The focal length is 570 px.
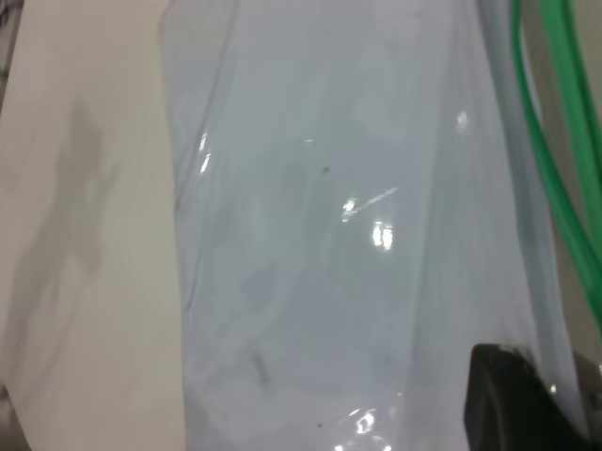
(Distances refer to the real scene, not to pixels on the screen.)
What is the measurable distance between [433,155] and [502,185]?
0.102 feet

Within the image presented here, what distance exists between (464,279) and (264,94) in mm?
138

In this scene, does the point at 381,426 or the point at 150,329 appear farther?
the point at 150,329

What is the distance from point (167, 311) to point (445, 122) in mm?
193

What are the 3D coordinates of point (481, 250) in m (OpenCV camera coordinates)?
(0.054, 0.006, 0.169)

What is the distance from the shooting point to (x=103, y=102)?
42.8cm

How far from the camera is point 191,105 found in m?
0.323

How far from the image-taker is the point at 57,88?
516 millimetres

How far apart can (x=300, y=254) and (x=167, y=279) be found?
112 mm

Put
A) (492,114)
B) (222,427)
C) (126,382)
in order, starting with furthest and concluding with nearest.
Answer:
(126,382), (222,427), (492,114)

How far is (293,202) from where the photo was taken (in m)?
0.244

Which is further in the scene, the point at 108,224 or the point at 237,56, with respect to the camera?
the point at 108,224

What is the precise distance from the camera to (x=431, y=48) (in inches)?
7.69

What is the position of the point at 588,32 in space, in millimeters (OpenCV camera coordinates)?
(80, -54, 157)

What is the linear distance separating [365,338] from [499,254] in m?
0.062

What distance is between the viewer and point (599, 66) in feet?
0.507

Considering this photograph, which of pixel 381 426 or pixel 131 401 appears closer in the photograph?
pixel 381 426

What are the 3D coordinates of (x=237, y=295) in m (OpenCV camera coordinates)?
(-0.027, 0.031, 0.269)

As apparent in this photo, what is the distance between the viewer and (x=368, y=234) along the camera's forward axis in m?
0.211

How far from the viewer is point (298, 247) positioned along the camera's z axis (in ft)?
0.786

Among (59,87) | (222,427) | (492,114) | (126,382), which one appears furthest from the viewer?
(59,87)

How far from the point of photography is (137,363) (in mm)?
337

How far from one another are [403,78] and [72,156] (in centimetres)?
34.2
